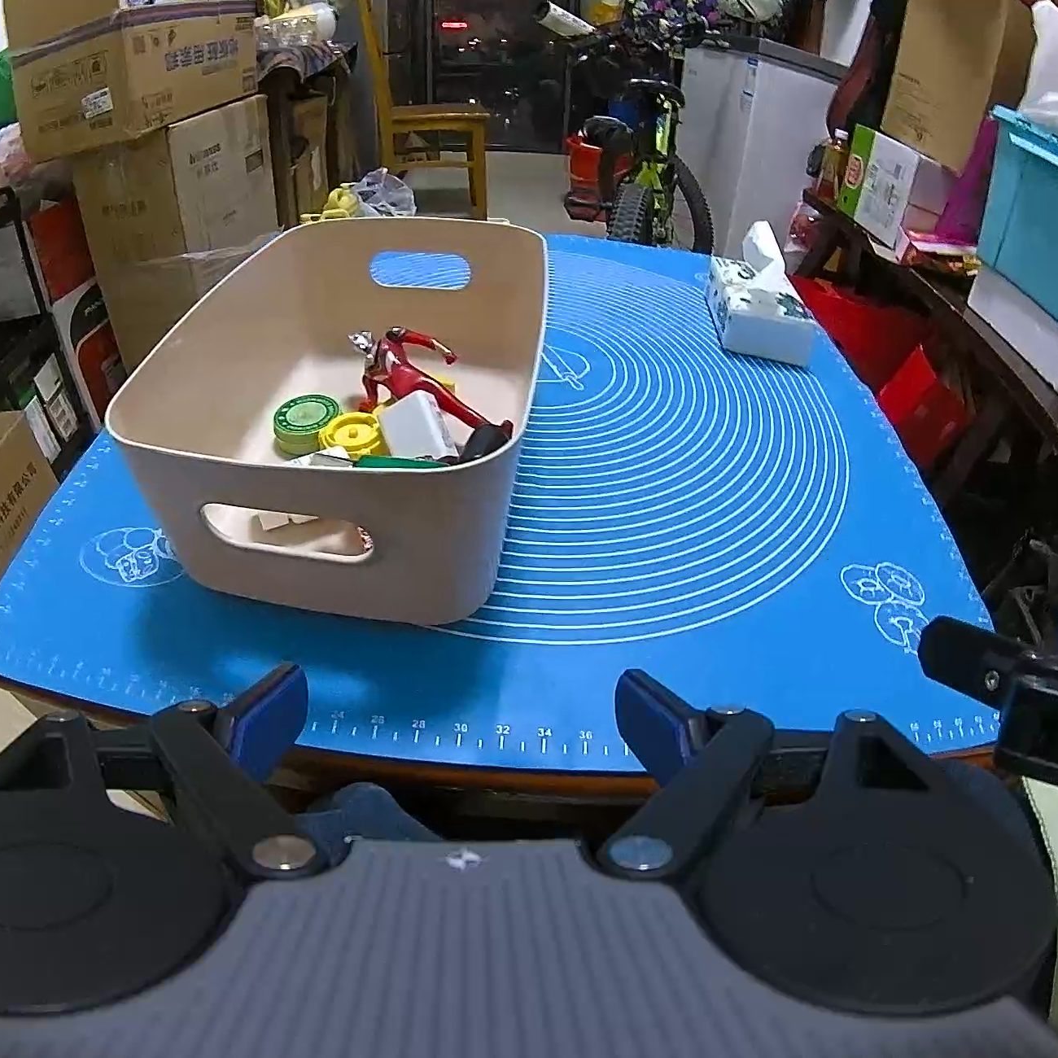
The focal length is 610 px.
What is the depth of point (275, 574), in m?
0.291
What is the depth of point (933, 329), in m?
0.922
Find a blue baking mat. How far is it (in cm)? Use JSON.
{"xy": [668, 505], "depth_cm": 38.5}
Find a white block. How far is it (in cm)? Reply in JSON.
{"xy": [416, 428], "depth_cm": 36.4}
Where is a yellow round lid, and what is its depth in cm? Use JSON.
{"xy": [355, 432], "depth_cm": 38.6}
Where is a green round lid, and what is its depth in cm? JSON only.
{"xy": [302, 420], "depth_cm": 40.3}
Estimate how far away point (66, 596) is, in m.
0.323
